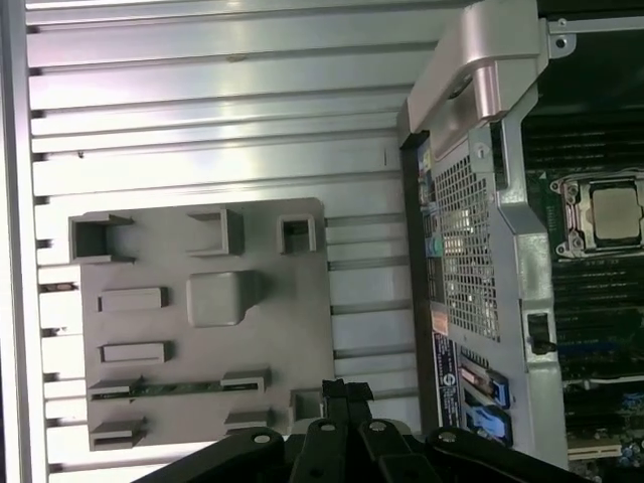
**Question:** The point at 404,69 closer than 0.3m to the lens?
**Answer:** No

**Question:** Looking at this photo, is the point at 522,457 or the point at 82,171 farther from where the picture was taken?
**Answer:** The point at 82,171

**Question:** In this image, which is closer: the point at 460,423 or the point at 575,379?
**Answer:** The point at 575,379

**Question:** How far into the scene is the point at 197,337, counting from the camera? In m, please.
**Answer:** 0.348m

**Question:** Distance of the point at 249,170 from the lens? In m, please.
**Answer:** 0.362m

